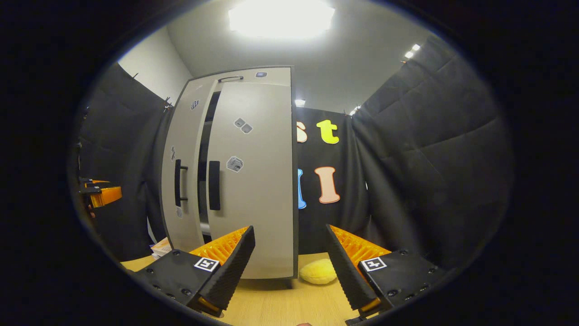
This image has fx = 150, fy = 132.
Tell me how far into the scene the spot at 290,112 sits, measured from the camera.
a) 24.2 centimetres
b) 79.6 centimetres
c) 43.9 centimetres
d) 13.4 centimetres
c
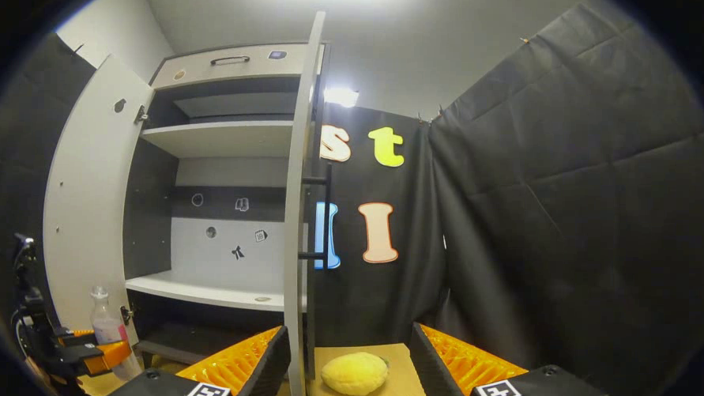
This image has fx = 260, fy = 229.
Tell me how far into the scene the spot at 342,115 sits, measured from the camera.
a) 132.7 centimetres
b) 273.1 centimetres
a
